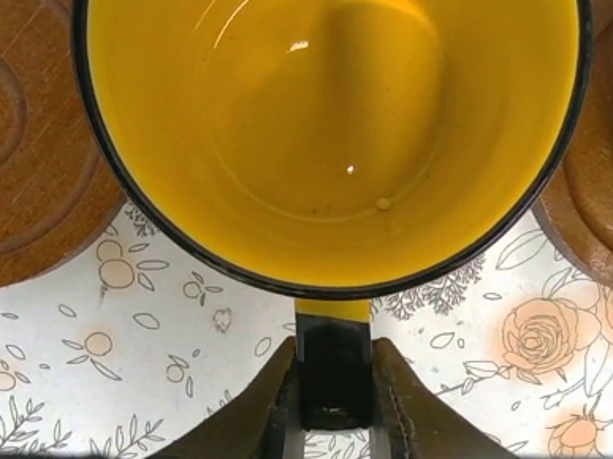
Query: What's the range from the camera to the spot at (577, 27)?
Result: around 10.6 cm
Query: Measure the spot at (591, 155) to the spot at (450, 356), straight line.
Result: around 7.9 cm
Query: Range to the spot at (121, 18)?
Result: around 11.5 cm
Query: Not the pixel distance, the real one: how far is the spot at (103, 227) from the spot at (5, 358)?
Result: around 5.6 cm
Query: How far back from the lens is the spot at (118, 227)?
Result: around 20.1 cm
